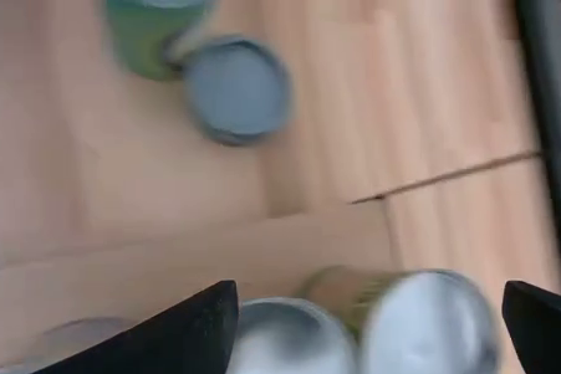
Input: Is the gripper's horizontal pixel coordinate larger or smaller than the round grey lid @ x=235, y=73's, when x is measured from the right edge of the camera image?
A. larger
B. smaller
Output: B.
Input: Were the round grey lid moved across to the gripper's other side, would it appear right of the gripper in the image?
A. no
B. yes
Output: B.
